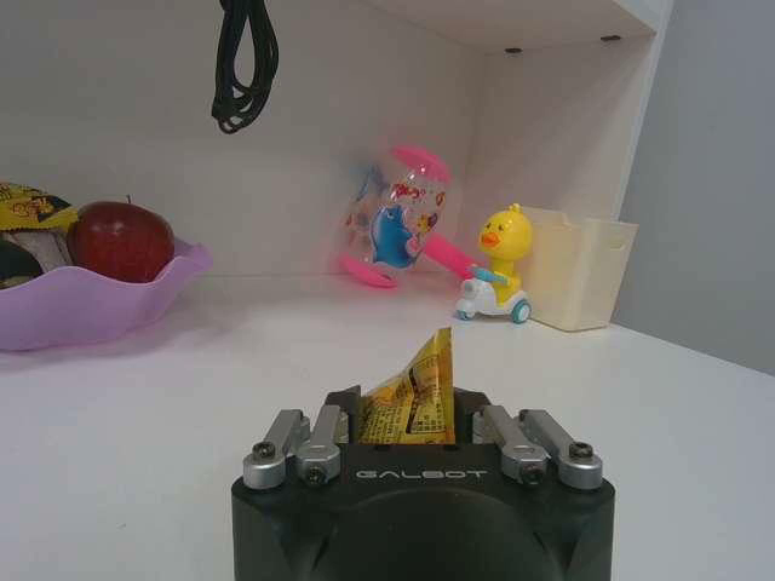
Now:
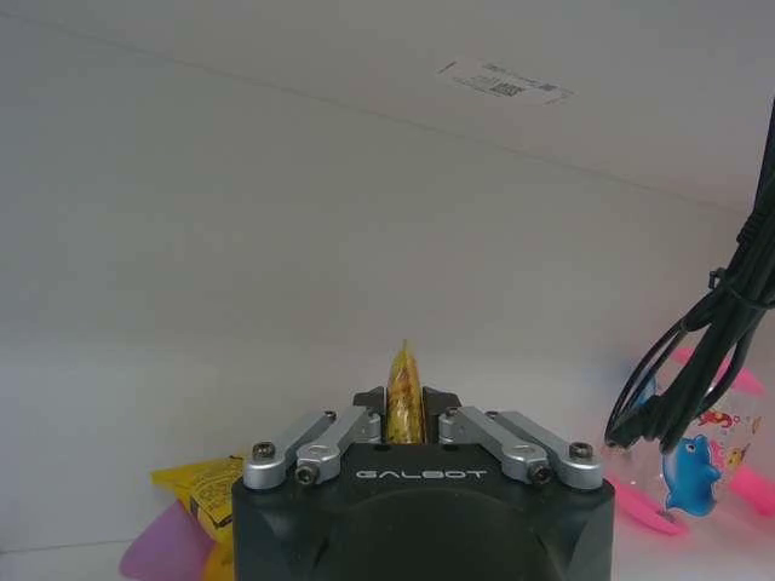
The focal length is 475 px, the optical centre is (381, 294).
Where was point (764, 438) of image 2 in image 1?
[472, 227]
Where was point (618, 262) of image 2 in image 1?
[339, 67]
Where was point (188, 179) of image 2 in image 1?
out of view
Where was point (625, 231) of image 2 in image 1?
[343, 39]
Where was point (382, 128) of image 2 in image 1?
out of view
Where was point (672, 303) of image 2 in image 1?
[393, 110]
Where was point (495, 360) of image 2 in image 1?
[228, 145]
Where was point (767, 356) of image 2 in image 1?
[473, 161]
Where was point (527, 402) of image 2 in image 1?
[264, 186]
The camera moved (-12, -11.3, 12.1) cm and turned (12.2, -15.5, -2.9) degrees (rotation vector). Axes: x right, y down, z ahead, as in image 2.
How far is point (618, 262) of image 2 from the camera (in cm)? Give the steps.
Match in image 1: (339, 67)
Lens distortion: small
Without the rotation = (339, 67) rotated by (-12.2, 15.5, 2.9) degrees = (476, 181)
Shift in x = 476 - 618 = -142 px
Pixels from centre = 476 - 381 = 95 px
Depth = (focal length · move right - pixels from centre · move ahead) / shift = (475 · (-12) - 95 · 12.1) / (-142) = (-5700 - 1149.5) / (-142) = -6849.5 / (-142) = 48.2 cm
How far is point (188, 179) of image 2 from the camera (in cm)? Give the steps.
Match in image 1: out of view, so can't triangulate
Estimated depth ≈ 32.5 cm
